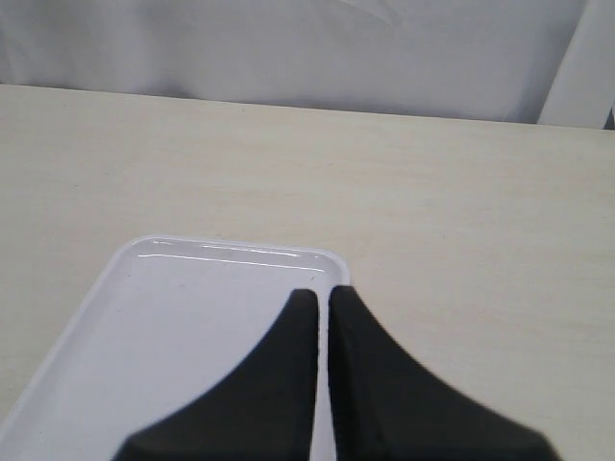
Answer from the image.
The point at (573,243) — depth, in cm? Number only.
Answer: 47.1
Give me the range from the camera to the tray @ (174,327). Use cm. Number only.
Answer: 36.1
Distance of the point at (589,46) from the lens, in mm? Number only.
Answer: 621
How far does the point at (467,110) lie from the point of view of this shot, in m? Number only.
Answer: 0.713
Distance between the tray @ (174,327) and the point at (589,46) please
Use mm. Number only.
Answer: 615
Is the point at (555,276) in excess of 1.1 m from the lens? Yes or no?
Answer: no
